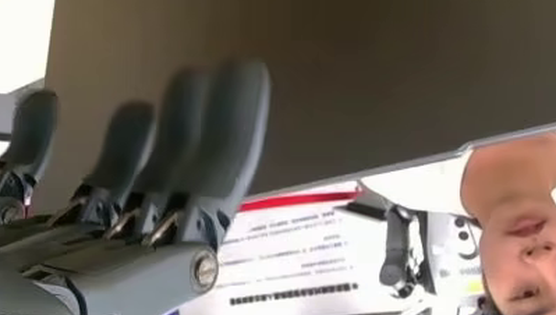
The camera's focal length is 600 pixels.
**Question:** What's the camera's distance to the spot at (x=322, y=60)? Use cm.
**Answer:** 25.0 cm

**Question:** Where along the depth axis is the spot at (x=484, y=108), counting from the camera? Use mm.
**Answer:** 216 mm

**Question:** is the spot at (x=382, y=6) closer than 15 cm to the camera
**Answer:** no

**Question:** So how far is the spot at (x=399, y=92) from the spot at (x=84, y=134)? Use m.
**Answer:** 0.156 m

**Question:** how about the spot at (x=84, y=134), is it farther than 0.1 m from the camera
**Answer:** yes

